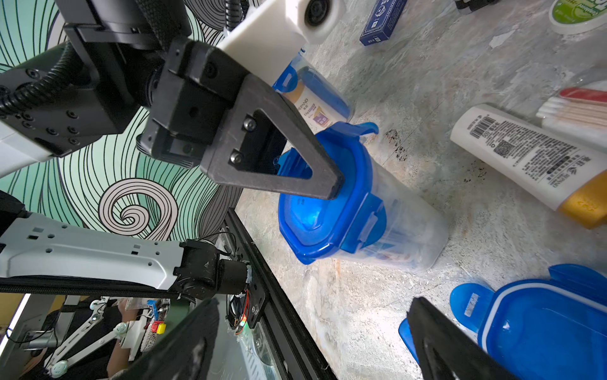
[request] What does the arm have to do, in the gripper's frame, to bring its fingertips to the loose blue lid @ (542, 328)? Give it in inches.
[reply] 6.1 inches right / 2.2 inches down / 1.1 inches forward
